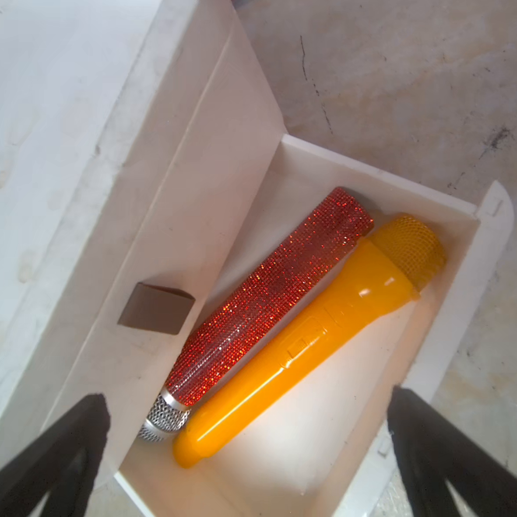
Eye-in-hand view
<question>find the forward offset of the drawer near <312, 446> from the fingertips along the approach axis
Give it in m.</question>
<answer>0.075</answer>
<question>I'm trying to aim at the drawer near <312, 446> — tell me the sideways and up/down shift. Give it in m.</question>
<answer>right 0.050 / down 0.136</answer>
